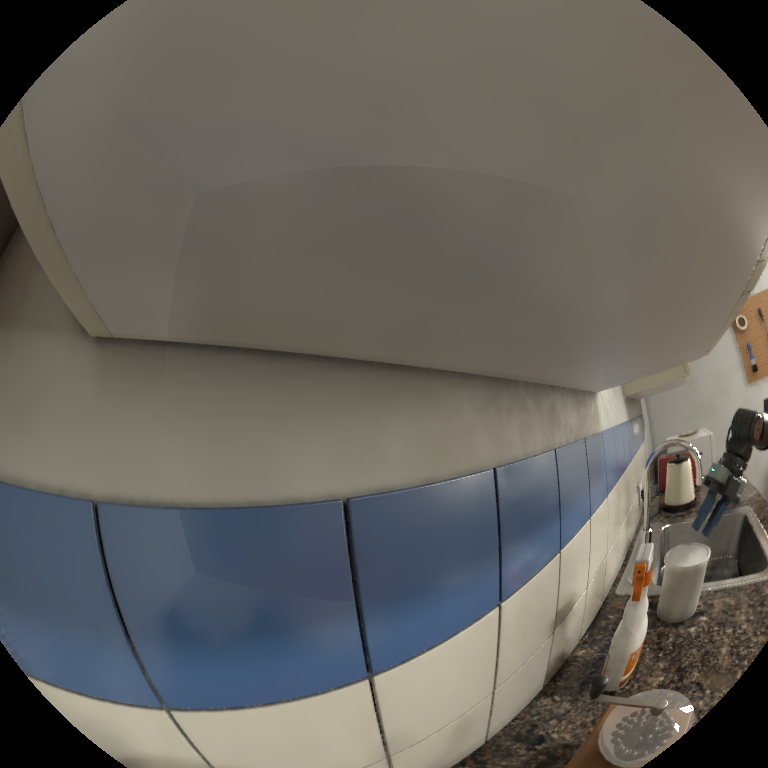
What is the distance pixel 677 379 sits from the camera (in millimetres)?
588

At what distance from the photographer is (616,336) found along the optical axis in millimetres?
179

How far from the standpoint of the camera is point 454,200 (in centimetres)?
6.7

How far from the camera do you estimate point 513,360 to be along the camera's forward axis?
0.226 meters

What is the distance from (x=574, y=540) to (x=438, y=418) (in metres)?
0.339

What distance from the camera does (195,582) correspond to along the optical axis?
0.096 metres

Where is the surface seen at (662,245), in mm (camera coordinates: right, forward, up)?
(126, 69, 63)

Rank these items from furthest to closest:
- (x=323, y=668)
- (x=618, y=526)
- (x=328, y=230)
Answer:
1. (x=618, y=526)
2. (x=323, y=668)
3. (x=328, y=230)

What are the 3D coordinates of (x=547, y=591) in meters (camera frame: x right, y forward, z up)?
(0.214, 0.248, -0.272)

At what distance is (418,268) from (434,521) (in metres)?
0.172

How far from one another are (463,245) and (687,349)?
44.5 centimetres

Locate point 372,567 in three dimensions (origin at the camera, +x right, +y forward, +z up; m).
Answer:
(-0.007, 0.152, -0.118)

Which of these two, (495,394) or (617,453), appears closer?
(495,394)

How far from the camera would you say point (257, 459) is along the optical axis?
14.1 cm

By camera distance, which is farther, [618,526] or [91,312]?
[618,526]

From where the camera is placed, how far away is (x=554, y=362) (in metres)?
0.243

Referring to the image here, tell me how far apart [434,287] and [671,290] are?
16.3 centimetres

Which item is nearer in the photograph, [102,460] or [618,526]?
[102,460]

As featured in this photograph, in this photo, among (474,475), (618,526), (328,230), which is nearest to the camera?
(328,230)

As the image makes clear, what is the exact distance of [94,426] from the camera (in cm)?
9.1

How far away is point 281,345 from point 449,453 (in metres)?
0.152

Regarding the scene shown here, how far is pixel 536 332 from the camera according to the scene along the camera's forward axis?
0.548 ft
